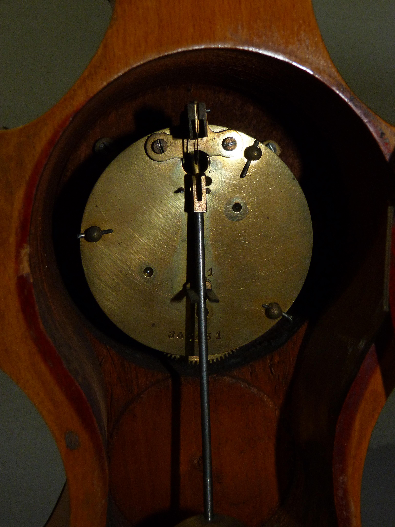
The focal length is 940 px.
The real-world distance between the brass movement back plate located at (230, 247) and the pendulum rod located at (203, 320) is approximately 3.0 cm.
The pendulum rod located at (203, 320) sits 31.5 cm from the camera.
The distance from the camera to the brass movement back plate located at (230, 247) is 33.0 cm.
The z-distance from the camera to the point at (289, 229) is 33.1 cm.
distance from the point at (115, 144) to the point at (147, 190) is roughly 2.4 cm
